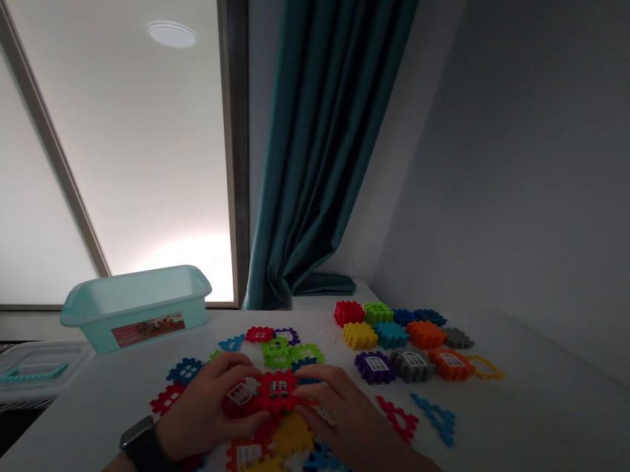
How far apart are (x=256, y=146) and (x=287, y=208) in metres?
0.344

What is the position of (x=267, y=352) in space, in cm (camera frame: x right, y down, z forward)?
(-8.8, 28.6, 40.3)

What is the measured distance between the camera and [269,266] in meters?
1.026

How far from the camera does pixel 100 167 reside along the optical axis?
971 millimetres

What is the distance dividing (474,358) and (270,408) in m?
0.426

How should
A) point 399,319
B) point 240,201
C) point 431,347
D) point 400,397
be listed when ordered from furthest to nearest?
point 240,201 → point 399,319 → point 431,347 → point 400,397

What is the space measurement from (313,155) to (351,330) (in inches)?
28.52

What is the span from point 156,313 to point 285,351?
0.259 m

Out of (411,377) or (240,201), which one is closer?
(411,377)

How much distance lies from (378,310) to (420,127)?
3.020ft

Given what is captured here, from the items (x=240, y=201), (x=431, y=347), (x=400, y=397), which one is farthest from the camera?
(x=240, y=201)

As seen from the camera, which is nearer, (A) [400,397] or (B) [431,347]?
(A) [400,397]

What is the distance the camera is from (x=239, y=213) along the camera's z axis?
40.97 inches

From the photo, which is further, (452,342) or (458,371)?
(452,342)

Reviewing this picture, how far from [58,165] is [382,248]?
1.526m

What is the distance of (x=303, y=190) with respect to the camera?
0.890 metres

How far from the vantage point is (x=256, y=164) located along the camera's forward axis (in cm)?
93.0

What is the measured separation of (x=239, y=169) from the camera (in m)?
0.941

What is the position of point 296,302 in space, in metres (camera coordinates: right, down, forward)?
(-0.086, 0.404, 1.031)

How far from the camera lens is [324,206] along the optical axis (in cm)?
89.5

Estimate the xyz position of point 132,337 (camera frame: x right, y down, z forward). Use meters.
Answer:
(-0.339, 0.252, 0.365)

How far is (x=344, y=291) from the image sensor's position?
1.105m

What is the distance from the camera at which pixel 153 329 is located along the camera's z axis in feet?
1.262
